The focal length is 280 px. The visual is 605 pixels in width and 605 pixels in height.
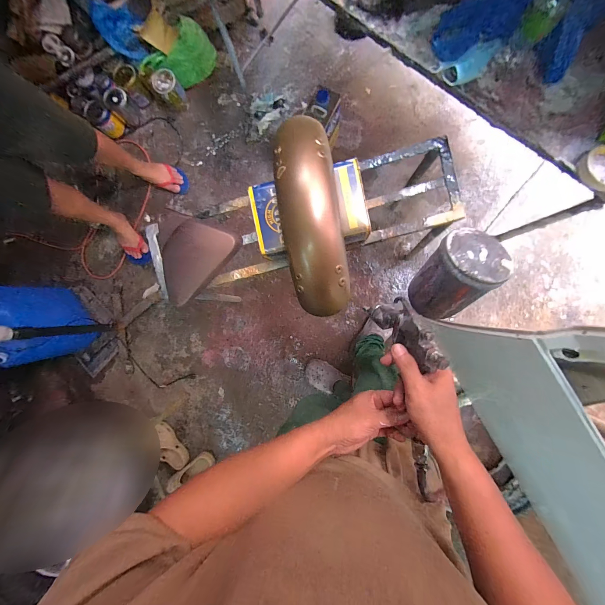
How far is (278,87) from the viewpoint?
4.042 feet

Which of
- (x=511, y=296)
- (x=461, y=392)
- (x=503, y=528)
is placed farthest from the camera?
(x=511, y=296)

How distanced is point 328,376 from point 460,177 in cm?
103.9

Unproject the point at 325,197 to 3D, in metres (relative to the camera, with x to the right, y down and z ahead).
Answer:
(0.050, -0.226, 0.592)

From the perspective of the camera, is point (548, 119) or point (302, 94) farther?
point (302, 94)

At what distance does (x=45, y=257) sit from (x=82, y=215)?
225 millimetres

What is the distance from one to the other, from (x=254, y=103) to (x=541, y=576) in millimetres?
1589

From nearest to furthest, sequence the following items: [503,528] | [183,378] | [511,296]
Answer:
[503,528] → [511,296] → [183,378]

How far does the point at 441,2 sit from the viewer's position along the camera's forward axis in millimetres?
559

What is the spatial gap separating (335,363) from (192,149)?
1201 millimetres

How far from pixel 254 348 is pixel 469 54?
1.19m

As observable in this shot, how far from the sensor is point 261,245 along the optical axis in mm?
626

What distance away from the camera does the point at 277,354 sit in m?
1.31

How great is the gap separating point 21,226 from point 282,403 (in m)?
1.22

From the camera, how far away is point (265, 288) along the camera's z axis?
131.3 cm

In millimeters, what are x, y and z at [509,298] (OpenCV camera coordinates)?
(861, -15, 1149)

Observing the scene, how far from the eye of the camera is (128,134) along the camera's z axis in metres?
1.35

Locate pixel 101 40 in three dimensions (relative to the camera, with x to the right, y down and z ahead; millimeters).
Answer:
(-897, -1165, 1232)

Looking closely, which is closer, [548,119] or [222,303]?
[548,119]

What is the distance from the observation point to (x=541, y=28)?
0.46 meters

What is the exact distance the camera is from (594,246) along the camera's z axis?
116.2 cm

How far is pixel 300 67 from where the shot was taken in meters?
1.24
